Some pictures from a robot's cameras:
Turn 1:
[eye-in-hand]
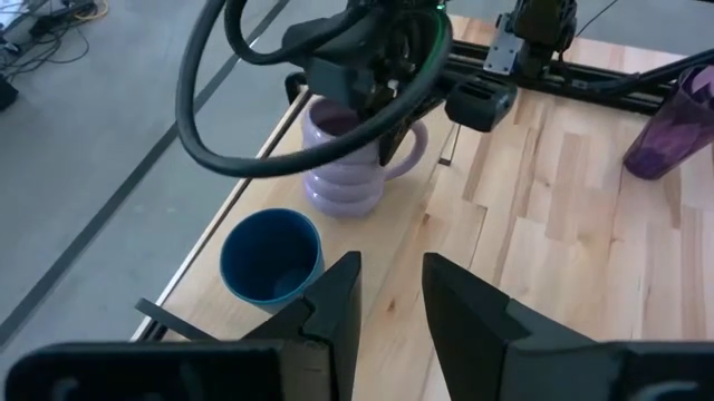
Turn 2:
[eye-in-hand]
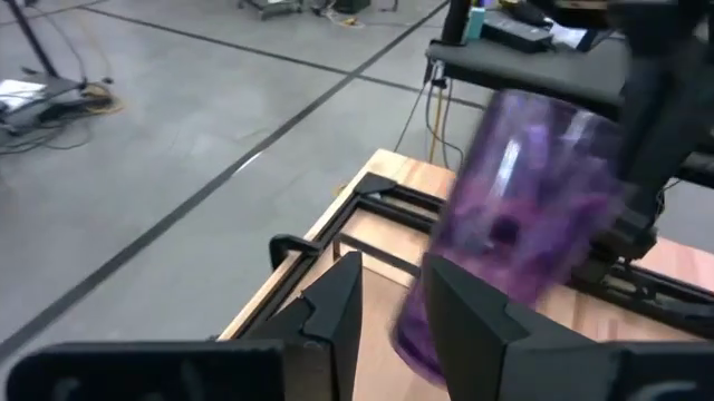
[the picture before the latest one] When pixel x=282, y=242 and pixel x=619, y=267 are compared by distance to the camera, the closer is pixel x=282, y=242.
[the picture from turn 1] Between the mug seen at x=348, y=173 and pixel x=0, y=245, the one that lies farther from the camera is pixel x=0, y=245.
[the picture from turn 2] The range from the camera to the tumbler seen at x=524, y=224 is 178 mm.
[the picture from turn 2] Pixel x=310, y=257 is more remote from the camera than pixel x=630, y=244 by 164 mm.
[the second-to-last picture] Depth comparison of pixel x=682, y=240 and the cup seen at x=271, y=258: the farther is pixel x=682, y=240.
